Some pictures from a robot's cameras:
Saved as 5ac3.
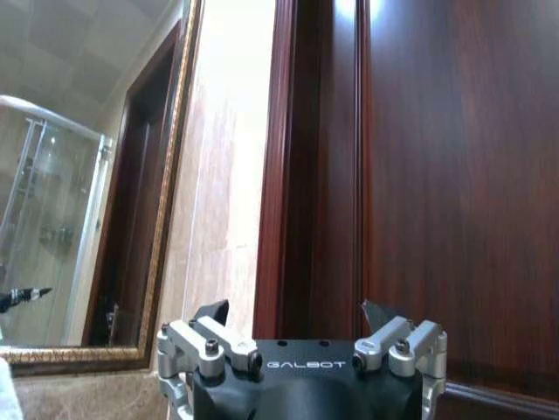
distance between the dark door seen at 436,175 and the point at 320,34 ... 49.4 centimeters
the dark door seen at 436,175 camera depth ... 53.2 centimeters
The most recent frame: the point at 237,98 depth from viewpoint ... 93.0 centimeters
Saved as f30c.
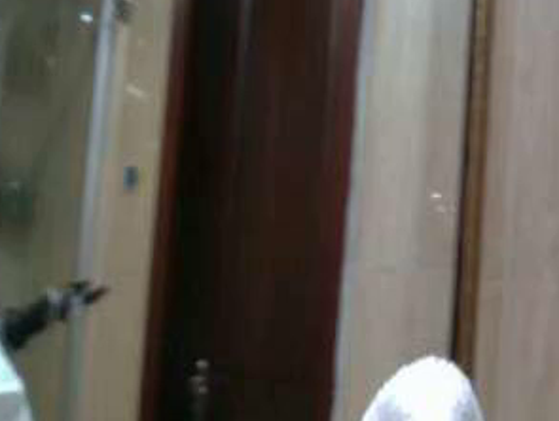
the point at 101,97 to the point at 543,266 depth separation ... 123.7 centimeters
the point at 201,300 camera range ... 164.4 centimeters
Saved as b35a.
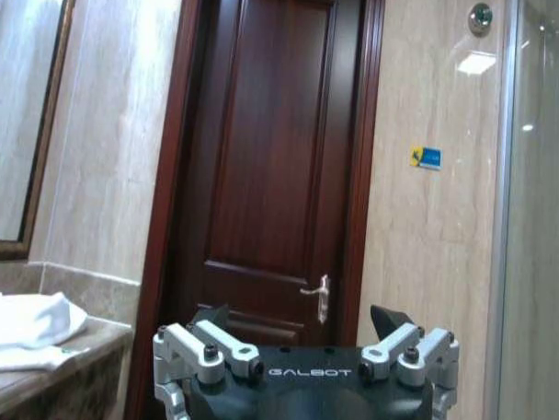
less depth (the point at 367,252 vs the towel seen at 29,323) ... The towel seen at 29,323
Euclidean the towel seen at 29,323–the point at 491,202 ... 155.2 centimeters
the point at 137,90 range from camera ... 121.1 centimeters
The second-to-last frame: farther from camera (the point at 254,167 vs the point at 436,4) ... The point at 254,167
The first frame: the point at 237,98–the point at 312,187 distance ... 37.7 centimeters
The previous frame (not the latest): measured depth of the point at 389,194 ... 108.1 centimeters
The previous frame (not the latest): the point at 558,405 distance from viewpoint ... 76.6 centimeters
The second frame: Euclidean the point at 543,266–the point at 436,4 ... 42.3 centimeters
